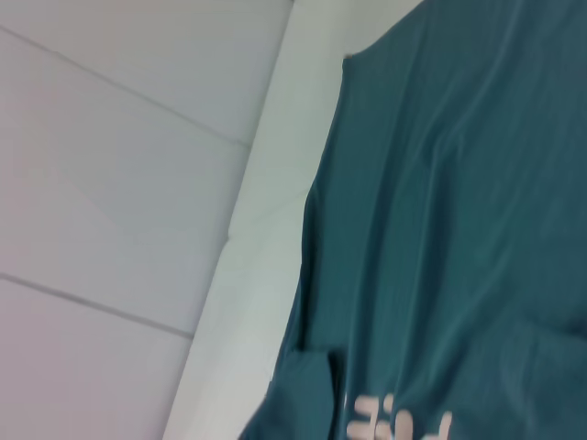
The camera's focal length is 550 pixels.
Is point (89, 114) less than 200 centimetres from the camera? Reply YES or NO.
YES
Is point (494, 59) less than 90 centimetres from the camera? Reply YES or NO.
YES
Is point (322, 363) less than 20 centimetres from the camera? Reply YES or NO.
NO
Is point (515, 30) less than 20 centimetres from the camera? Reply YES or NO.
NO
